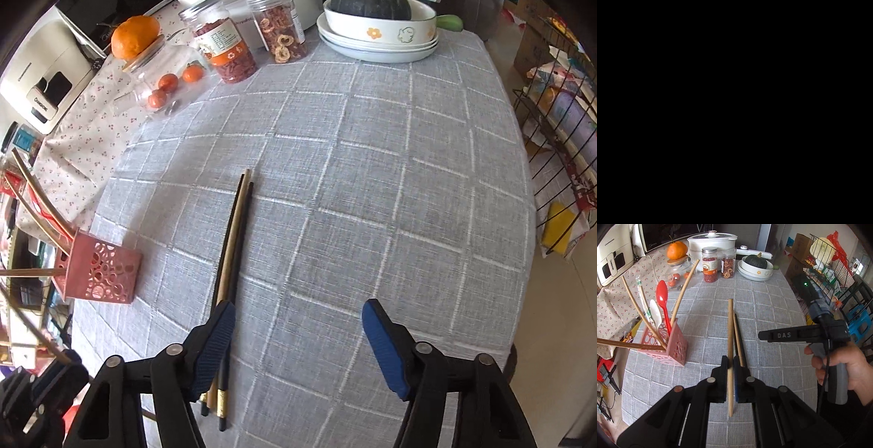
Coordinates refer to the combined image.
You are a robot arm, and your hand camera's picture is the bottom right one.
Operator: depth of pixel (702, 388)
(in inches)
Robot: Its depth is about 2.6 inches.
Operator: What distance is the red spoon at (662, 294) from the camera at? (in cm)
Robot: 13.3 centimetres or so.
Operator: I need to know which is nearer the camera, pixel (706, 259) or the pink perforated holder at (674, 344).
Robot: The closer one is the pink perforated holder at (674, 344).
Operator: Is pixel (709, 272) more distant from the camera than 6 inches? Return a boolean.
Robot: true
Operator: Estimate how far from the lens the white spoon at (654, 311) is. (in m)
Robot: The camera is 0.159 metres from the white spoon at (654, 311).
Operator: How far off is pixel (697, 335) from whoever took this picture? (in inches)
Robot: 11.0 inches or so.
